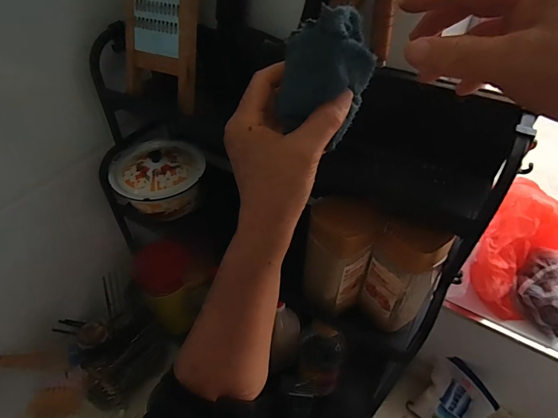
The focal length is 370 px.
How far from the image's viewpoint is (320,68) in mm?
240

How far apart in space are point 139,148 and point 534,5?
547mm

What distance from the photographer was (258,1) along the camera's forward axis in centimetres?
42.3

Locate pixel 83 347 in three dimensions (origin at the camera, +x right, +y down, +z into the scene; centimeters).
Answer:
(-30.0, 21.2, 54.6)

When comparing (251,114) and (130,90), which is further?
(130,90)

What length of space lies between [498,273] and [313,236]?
32.9cm

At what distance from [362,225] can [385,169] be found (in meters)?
0.070

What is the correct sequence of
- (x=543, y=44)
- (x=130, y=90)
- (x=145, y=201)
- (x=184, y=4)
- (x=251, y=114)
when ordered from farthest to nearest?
(x=145, y=201) > (x=130, y=90) > (x=184, y=4) > (x=251, y=114) > (x=543, y=44)

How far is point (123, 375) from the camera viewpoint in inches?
25.52

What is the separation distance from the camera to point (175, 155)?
1.904 ft

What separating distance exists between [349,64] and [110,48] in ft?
1.317

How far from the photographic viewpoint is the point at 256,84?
0.870 ft

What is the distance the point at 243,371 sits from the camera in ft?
0.931

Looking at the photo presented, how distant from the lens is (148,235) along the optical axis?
2.182 feet

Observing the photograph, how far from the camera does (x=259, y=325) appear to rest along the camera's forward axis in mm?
291

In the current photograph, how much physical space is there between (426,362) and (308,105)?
646mm

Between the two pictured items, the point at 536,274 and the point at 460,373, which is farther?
the point at 460,373

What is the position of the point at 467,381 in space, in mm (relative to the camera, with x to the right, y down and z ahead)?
(336, 309, 677)

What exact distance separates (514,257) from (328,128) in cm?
48.2

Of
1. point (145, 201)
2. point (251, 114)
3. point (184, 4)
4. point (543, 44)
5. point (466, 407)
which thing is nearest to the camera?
point (543, 44)

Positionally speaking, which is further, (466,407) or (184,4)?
(466,407)

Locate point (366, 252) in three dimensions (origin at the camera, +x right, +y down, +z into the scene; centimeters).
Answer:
(9.6, 4.8, 41.5)

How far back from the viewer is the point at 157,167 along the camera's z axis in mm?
557
